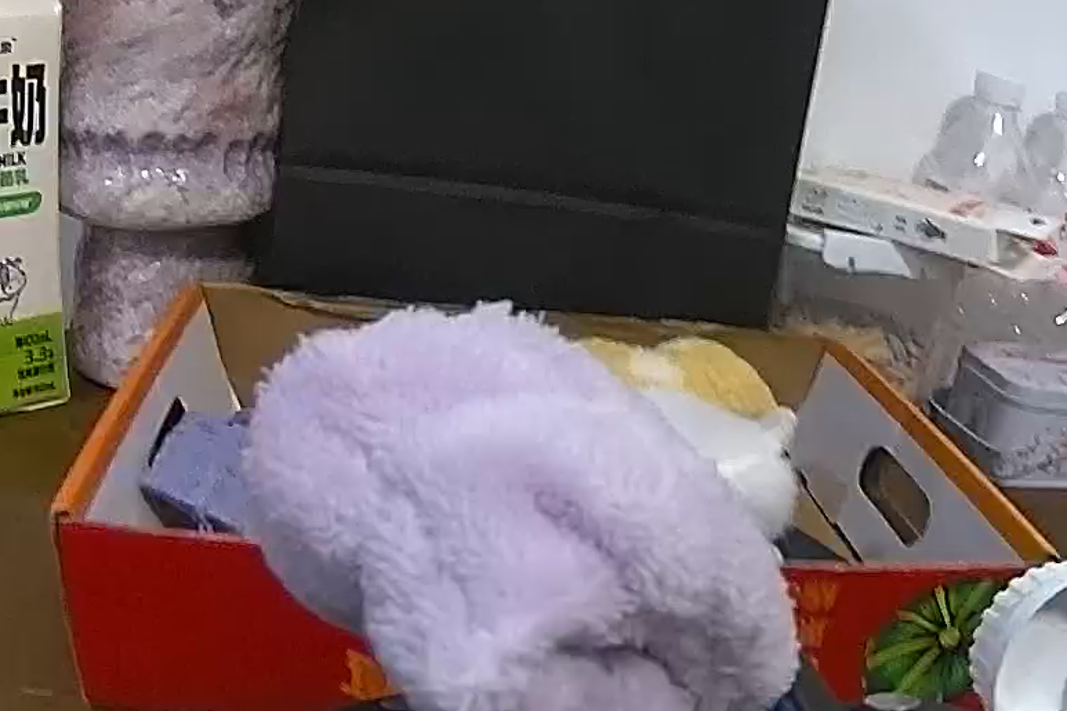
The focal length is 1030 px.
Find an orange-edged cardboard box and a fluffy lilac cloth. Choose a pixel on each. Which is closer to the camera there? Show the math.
Orange-edged cardboard box: at (178, 620), depth: about 27.3 cm
Fluffy lilac cloth: at (555, 577), depth: about 9.5 cm
Compare the depths: 9.5 < 27.3
Answer: fluffy lilac cloth
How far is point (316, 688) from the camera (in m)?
0.293
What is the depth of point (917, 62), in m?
0.606
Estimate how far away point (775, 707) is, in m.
0.111
